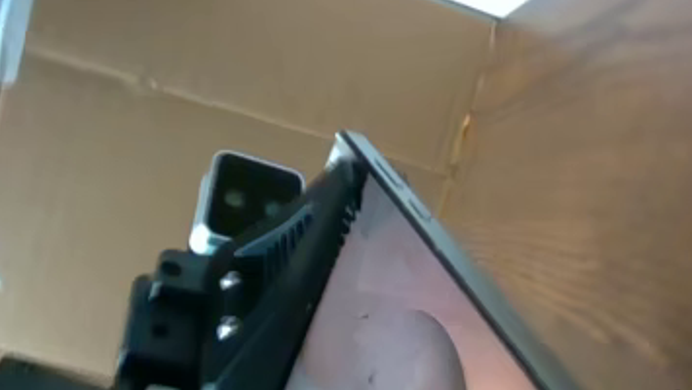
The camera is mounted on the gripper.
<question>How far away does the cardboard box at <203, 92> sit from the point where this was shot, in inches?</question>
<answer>From the lens, the cardboard box at <203, 92> is about 32.0 in away.</answer>
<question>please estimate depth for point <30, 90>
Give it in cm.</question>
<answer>The camera sees point <30, 90> at a depth of 78.3 cm.</answer>
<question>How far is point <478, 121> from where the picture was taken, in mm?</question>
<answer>Point <478, 121> lies at roughly 828 mm from the camera.</answer>
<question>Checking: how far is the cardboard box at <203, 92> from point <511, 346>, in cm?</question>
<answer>The cardboard box at <203, 92> and point <511, 346> are 75.5 cm apart.</answer>
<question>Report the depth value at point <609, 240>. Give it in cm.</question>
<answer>Along the camera's viewing axis, point <609, 240> is 45.8 cm out.</answer>
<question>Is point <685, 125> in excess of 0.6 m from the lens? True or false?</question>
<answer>False.</answer>
